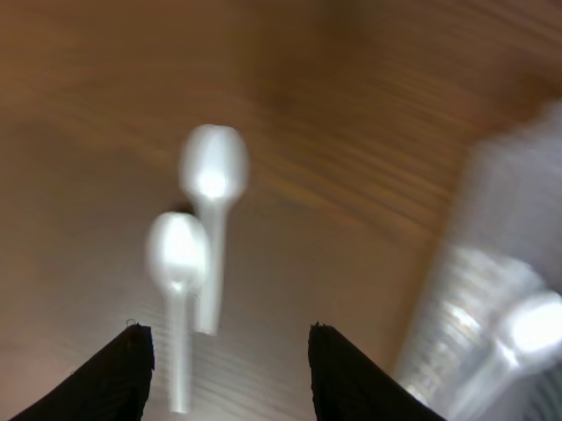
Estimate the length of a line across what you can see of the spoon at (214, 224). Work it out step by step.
True size ≈ 17.0 cm
Edge pixels: (214, 125), (214, 333)
Size in pixels = 333 - 125 = 208 px
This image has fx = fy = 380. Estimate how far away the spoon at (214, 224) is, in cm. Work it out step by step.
Distance = focal length * true size / size in pixels = 380 * 17.0 / 208 = 31.1 cm
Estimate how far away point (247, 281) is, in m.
0.312
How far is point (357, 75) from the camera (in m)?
0.307
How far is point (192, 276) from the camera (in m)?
0.305
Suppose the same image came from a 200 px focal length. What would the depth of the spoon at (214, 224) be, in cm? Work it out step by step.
Distance = focal length * true size / size in pixels = 200 * 17.0 / 208 = 16.3 cm
